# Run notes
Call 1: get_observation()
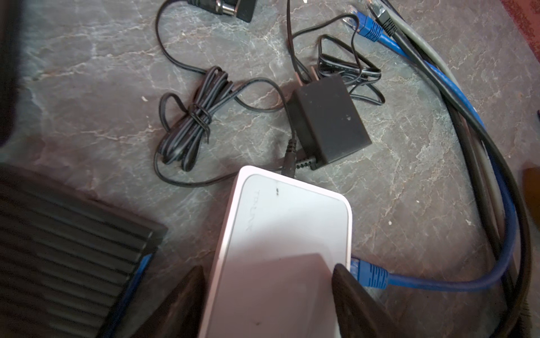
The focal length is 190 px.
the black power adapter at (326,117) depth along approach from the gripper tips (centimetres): 5.5
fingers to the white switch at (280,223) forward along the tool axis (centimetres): 1.1
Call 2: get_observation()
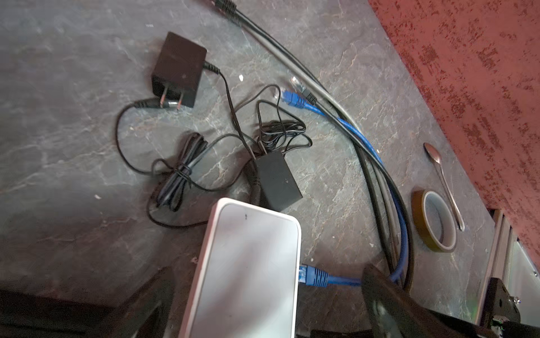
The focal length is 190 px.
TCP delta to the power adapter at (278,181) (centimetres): right 1.1, then up 0.1, then forward 8.6
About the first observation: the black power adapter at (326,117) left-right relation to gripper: right
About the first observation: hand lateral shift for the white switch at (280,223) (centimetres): right 0.7
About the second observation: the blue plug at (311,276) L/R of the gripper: right
